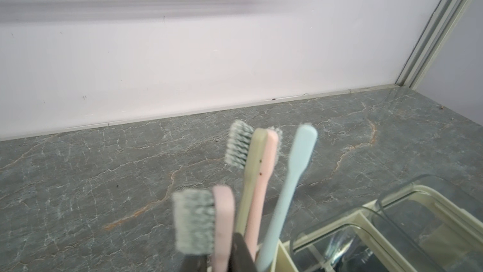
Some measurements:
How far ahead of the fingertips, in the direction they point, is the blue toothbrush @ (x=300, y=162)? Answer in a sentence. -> The approach depth from the fingertips to the blue toothbrush @ (x=300, y=162) is about 29 mm.
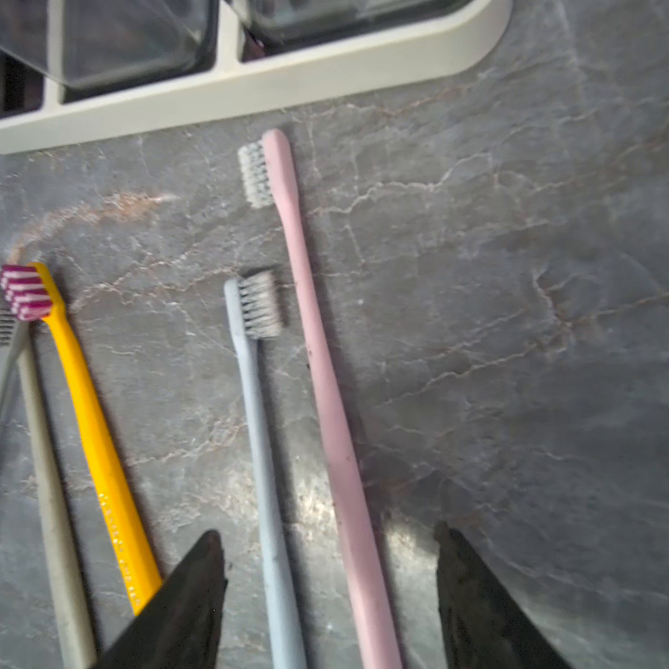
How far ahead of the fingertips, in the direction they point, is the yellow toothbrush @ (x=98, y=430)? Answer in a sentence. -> The approach depth from the fingertips to the yellow toothbrush @ (x=98, y=430) is about 62 mm.
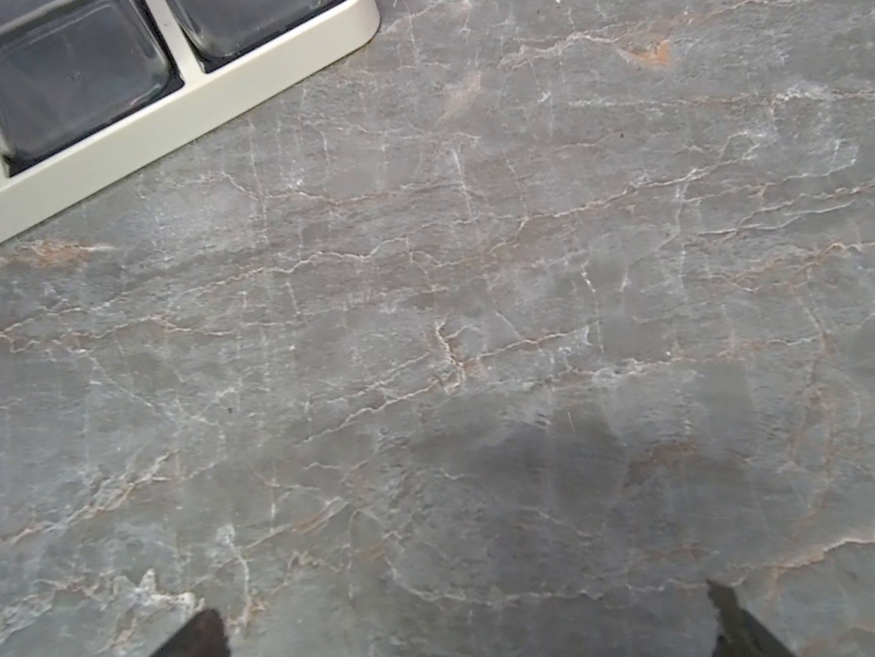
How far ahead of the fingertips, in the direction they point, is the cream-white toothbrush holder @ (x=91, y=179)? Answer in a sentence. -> The approach depth from the fingertips to the cream-white toothbrush holder @ (x=91, y=179) is about 152 mm.
